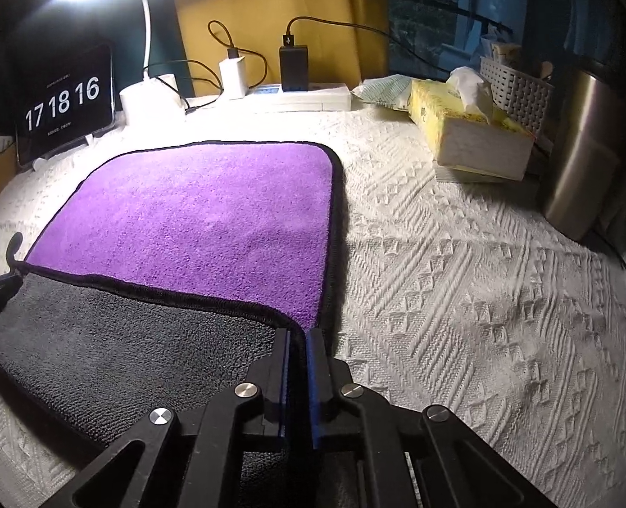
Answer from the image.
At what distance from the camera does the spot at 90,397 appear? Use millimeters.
93 mm
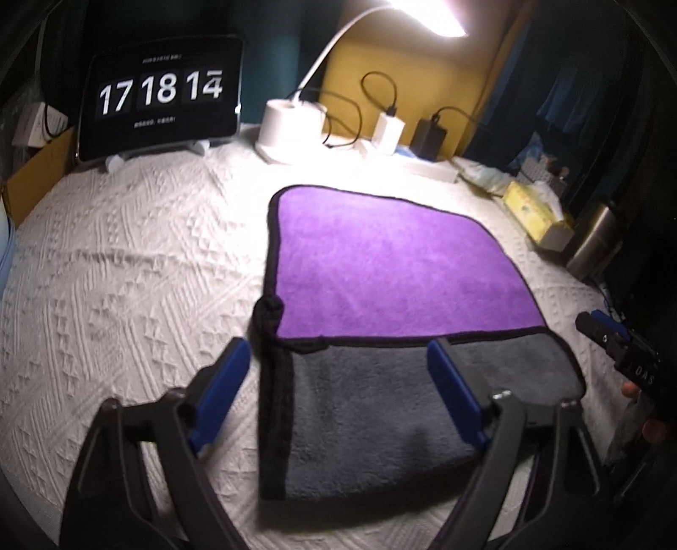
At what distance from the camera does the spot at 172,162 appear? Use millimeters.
262 mm
